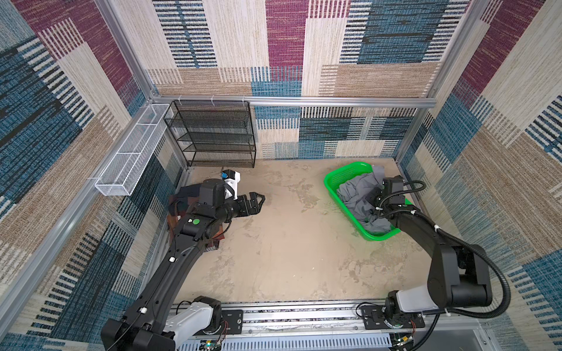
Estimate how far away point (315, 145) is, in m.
1.21
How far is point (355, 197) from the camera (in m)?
0.99
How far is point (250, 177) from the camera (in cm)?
117.9
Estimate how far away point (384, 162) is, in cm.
125.3
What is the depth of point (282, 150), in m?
1.23
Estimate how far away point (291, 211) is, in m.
1.03
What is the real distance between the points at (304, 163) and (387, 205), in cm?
58.6
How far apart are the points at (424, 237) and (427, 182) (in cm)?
60.5
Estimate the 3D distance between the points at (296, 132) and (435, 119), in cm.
62.0
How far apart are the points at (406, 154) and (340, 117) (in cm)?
44.0
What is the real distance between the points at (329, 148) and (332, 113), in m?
0.21
